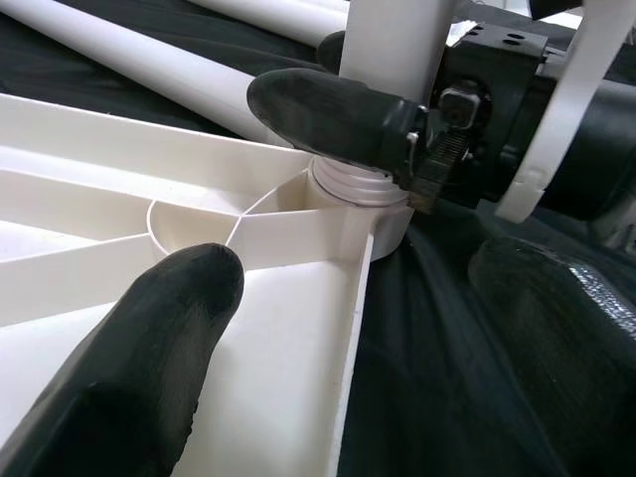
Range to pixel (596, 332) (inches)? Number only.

2.5

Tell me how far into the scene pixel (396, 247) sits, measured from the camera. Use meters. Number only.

0.202

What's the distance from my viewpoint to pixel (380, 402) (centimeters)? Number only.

15.3

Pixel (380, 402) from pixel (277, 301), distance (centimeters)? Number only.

5.9

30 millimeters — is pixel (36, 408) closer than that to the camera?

no

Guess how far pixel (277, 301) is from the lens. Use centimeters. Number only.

17.6

